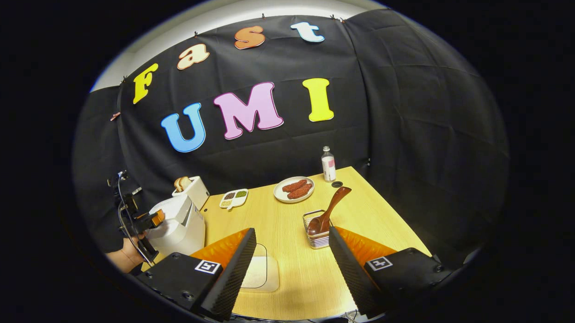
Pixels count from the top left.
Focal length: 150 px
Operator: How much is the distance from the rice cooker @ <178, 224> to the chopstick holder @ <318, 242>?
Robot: ~43.7 cm.
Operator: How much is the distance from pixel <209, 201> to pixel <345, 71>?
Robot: ~127.2 cm.
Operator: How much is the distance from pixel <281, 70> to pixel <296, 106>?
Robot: ~27.3 cm.
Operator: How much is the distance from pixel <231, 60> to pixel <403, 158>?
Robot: ~122.7 cm.
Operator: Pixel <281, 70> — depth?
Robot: ~70.8 cm.
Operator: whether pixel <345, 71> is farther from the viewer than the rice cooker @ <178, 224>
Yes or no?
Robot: Yes.
